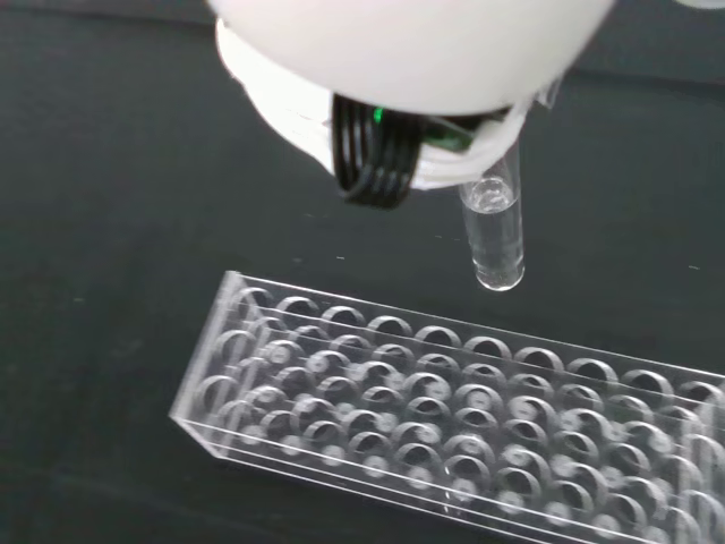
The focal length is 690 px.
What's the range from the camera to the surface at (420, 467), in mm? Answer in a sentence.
The z-distance from the camera to the surface at (420, 467) is 367 mm.
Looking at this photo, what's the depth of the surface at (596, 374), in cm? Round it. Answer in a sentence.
The camera is separated from the surface at (596, 374) by 39 cm.
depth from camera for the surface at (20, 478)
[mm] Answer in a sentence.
The camera sees the surface at (20, 478) at a depth of 384 mm.
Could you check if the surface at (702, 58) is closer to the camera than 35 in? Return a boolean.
true
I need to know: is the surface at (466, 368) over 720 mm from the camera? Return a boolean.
false
